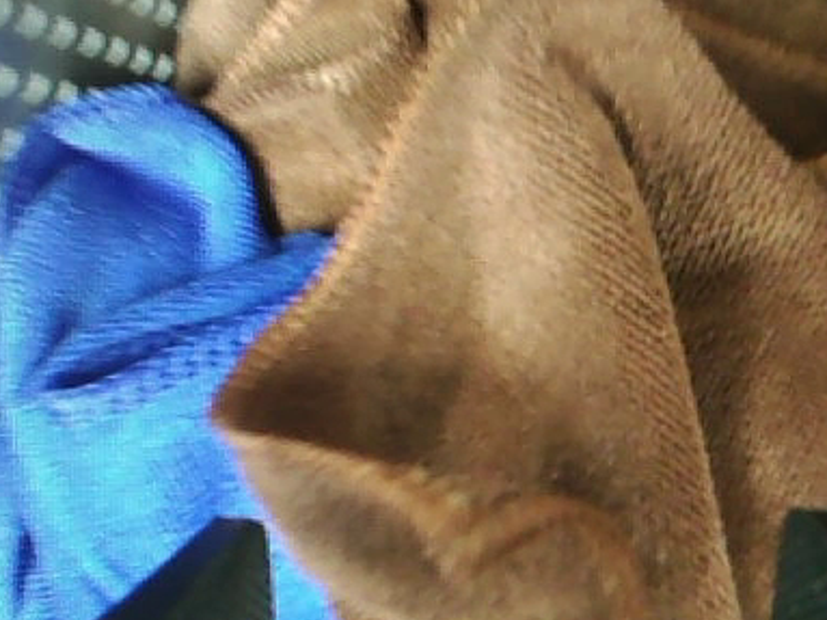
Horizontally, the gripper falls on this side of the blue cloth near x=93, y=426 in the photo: right
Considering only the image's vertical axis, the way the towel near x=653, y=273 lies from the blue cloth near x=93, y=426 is up.
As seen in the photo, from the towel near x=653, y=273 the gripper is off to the left.
